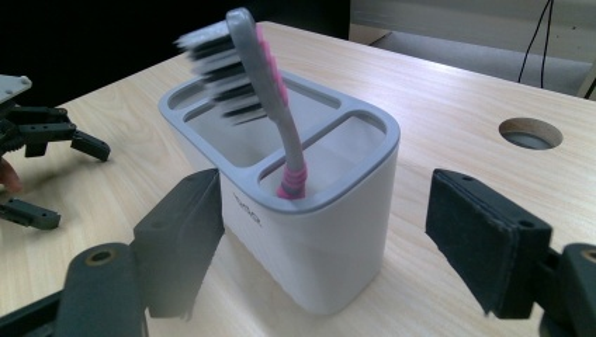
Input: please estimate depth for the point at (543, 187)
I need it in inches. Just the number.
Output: 9.4
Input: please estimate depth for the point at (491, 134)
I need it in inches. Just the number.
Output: 11.5
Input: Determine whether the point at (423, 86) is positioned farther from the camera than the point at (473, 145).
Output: Yes.
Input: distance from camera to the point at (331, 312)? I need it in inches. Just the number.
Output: 7.3
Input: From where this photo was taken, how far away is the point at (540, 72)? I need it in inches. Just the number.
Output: 51.9
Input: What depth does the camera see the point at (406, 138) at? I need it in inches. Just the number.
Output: 12.1
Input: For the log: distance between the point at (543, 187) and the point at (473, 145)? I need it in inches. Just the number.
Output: 2.6
